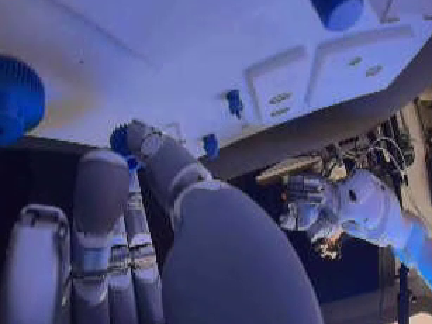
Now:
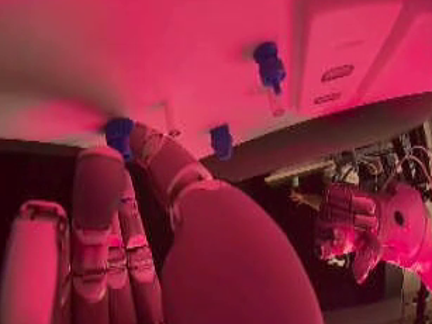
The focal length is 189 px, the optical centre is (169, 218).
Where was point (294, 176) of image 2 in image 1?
[284, 174]
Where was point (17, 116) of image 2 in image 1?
[89, 129]
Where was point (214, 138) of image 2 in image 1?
[206, 143]
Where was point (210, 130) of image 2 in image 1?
[202, 138]
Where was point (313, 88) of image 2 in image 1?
[266, 108]
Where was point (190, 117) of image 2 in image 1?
[189, 131]
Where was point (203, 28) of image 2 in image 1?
[197, 90]
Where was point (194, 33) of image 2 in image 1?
[193, 92]
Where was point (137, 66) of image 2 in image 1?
[163, 107]
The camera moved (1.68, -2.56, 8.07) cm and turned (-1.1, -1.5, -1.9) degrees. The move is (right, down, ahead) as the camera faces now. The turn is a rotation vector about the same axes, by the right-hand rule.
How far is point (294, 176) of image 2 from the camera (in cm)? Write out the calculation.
Match in image 1: (284, 174)
Lens distortion: too large to triangulate
Depth by eye ≈ 137.9 cm
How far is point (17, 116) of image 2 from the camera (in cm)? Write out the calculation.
Match in image 1: (89, 129)
Lens distortion: too large to triangulate
Depth by eye ≈ 8.0 cm
